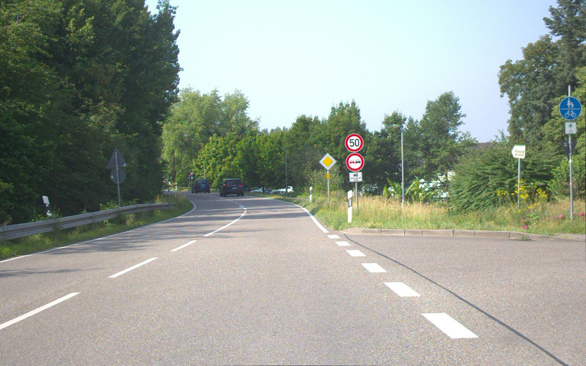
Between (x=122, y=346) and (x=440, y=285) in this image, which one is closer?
(x=122, y=346)

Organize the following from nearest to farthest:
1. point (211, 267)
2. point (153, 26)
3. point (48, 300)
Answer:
point (48, 300)
point (211, 267)
point (153, 26)

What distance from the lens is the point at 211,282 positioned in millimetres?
14260

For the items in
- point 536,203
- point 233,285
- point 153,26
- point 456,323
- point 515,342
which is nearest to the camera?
point 515,342

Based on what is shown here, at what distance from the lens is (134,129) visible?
6528 cm

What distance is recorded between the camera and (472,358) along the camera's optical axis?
8079mm

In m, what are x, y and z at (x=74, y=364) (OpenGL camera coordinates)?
(-1.69, -1.43, -8.17)

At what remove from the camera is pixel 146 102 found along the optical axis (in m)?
67.7

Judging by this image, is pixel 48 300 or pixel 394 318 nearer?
pixel 394 318

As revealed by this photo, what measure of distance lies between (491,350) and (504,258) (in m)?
8.83

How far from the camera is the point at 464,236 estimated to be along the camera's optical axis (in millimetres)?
22311

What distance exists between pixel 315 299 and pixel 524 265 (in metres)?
4.77

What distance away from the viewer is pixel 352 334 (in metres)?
9.31

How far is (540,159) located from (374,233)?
47.4 feet

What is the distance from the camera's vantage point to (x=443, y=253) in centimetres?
1798

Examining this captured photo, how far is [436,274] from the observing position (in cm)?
1448

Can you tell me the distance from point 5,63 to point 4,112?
2146 mm

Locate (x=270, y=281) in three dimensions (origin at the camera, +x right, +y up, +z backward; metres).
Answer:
(-0.28, -1.38, -14.19)

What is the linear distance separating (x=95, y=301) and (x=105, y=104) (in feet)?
143

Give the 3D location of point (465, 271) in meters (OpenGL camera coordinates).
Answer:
(2.42, -1.28, -14.54)

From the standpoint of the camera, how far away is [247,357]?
27.3ft

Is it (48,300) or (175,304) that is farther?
(48,300)

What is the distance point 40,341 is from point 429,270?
274 inches
